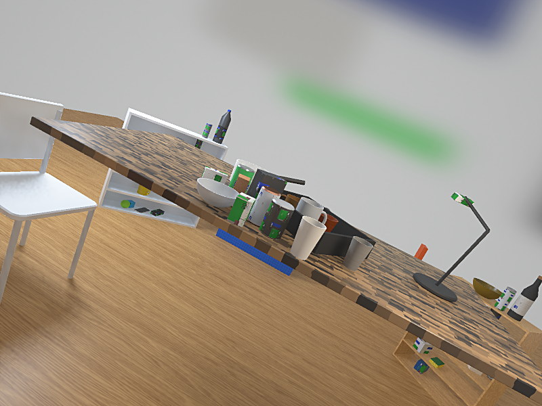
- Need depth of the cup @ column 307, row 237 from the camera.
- I'd estimate 93.4 cm.
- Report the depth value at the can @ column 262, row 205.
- It's roughly 104.4 cm from the lens.
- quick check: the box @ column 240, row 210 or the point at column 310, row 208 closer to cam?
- It's the box @ column 240, row 210.
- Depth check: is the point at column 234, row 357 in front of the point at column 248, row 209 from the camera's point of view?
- no
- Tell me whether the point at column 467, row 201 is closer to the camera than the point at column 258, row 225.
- no
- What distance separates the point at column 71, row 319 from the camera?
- About 159.6 cm.
